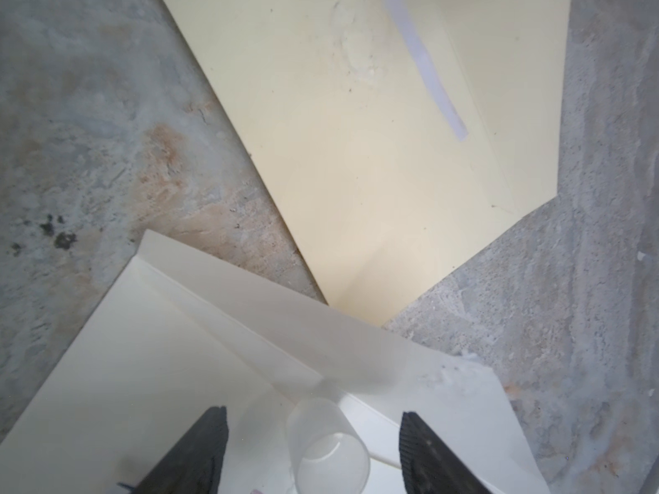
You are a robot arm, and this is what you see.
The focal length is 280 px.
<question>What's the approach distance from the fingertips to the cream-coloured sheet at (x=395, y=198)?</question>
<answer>6.0 centimeters.</answer>
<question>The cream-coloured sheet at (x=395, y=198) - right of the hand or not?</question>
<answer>Yes.</answer>
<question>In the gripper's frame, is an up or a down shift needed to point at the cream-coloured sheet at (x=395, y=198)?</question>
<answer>Up.</answer>
